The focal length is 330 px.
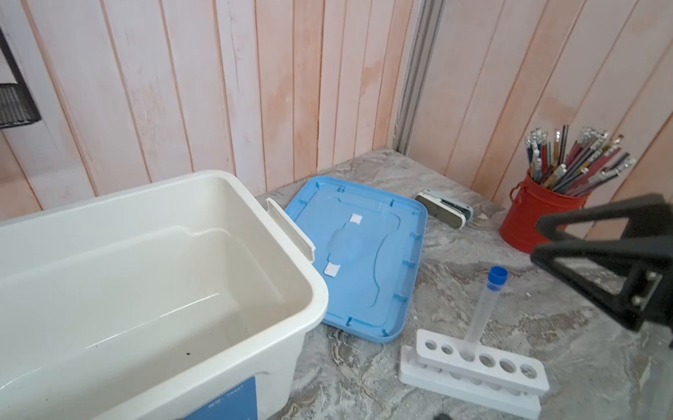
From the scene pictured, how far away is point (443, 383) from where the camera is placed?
38.6 centimetres

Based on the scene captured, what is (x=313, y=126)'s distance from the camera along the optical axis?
0.709 meters

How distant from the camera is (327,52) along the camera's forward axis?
25.94 inches

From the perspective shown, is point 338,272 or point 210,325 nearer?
point 210,325

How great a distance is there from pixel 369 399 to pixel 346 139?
0.556 meters

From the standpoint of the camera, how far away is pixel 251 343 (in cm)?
22.0

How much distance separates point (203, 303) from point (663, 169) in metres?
0.765

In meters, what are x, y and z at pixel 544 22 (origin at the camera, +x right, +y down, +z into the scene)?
(0.368, -0.309, 0.665)

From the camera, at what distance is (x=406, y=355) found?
0.410m

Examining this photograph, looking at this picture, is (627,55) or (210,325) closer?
(210,325)

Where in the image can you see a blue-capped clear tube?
(481, 308)

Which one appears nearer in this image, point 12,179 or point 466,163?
point 12,179

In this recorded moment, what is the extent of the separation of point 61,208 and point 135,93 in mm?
204

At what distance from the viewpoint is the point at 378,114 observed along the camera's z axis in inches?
33.18

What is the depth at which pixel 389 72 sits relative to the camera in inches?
31.77

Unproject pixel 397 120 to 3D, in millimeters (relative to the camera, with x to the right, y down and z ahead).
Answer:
(154, -212, 907)

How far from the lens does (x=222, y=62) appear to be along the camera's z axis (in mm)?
518

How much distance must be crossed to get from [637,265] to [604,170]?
365mm

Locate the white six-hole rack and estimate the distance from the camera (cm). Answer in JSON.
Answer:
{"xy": [476, 370], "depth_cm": 36.5}
